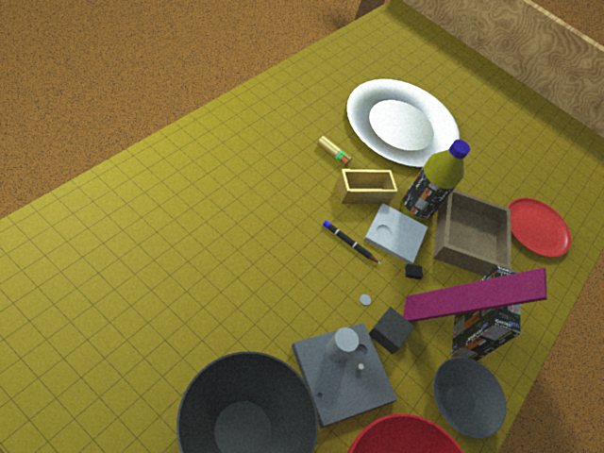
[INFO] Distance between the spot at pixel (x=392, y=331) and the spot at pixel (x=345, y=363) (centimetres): 8.7 cm
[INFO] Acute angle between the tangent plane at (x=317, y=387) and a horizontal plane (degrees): 1 deg
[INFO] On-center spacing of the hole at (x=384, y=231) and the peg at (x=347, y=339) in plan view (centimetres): 24.4 cm
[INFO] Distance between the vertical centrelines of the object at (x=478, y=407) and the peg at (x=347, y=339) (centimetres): 19.9 cm
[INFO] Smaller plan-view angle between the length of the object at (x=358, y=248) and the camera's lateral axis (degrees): 36 deg
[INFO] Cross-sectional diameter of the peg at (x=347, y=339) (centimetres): 3.4 cm
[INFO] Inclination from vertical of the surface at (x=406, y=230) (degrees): 90 deg
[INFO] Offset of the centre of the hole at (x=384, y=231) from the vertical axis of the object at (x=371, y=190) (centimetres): 9.1 cm
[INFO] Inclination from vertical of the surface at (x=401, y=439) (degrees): 50 deg
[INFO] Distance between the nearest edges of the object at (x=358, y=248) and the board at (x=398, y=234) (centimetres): 2.0 cm
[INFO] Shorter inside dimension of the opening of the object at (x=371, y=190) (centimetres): 4.0 cm
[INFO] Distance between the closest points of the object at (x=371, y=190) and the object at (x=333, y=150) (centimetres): 3.4 cm
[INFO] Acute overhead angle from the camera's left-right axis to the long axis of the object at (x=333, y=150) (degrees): 41 deg
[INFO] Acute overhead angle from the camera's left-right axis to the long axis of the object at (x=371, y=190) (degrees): 10 deg
